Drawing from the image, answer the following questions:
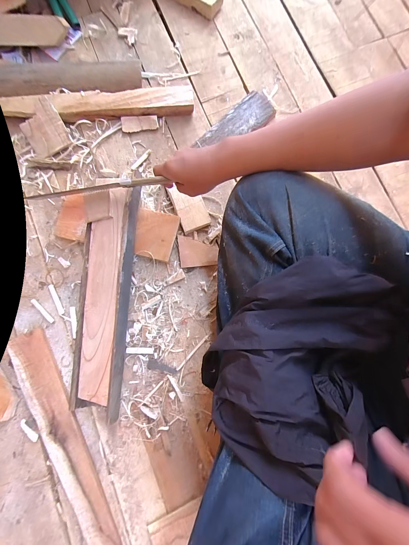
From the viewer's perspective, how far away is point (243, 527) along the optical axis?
0.762ft

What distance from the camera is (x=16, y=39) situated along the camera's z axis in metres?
0.560

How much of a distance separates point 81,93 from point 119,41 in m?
0.199

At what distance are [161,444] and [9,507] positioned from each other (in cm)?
27.2

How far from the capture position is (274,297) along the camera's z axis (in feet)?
0.968

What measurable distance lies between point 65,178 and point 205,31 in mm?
485

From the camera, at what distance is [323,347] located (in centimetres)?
29.4

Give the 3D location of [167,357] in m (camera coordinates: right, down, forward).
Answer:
(-0.071, 0.164, 0.462)

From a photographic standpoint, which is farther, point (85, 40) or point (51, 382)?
point (85, 40)

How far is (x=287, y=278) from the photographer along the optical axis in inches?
11.47

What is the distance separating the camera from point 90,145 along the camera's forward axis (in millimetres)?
531

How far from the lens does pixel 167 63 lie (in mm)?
569

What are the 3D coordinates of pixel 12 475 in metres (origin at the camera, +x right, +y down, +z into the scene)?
(-0.333, 0.353, 0.417)

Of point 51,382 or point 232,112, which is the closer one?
point 51,382

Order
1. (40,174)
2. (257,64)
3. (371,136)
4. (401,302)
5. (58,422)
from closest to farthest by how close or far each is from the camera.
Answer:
1. (371,136)
2. (401,302)
3. (58,422)
4. (40,174)
5. (257,64)

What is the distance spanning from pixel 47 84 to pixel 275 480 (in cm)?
80.7

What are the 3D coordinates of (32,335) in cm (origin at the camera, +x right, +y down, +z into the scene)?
(-32.0, 11.7, 44.7)

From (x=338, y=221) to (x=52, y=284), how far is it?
1.664 feet

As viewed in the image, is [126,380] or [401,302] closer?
[401,302]

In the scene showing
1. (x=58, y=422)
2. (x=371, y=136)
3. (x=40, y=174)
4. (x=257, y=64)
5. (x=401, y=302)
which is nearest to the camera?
(x=371, y=136)

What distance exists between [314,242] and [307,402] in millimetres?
191

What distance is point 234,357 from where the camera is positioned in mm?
313

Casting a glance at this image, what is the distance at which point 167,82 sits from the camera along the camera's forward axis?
556mm
